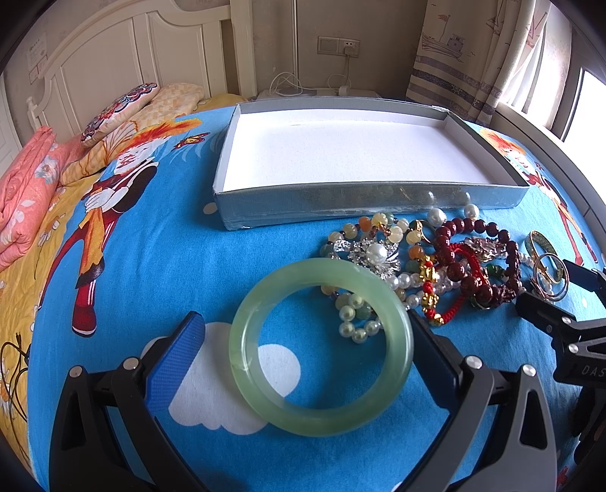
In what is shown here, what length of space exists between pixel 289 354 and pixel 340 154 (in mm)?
175

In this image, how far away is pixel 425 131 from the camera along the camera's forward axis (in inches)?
9.99

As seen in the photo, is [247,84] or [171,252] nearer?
[171,252]

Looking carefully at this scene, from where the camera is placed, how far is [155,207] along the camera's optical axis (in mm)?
168

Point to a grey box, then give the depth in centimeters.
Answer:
(363, 206), 14.6 centimeters

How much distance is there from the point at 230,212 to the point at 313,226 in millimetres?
54

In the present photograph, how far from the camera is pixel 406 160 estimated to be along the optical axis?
0.669 feet

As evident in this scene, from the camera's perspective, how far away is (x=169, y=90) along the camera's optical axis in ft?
2.14

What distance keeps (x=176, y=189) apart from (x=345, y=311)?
0.563 feet

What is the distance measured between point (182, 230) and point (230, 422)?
0.420 ft

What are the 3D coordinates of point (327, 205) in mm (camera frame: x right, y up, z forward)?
(15, 27, 143)

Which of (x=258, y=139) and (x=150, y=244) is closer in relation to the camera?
(x=150, y=244)

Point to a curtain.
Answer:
(473, 56)

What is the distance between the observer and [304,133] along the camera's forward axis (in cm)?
23.0

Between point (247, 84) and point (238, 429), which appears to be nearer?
point (238, 429)

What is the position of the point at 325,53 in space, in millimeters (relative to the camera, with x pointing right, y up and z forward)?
(96, 806, 706)

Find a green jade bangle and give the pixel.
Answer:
(320, 346)

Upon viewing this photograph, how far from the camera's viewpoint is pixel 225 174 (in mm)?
150

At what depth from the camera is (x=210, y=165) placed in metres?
0.20

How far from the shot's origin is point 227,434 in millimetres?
80
